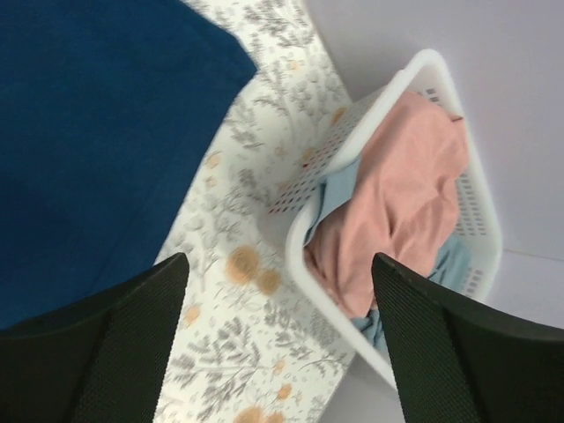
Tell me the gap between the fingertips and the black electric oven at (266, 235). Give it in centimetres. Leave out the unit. Not visible.
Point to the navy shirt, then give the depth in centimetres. (88, 133), 24.6 cm
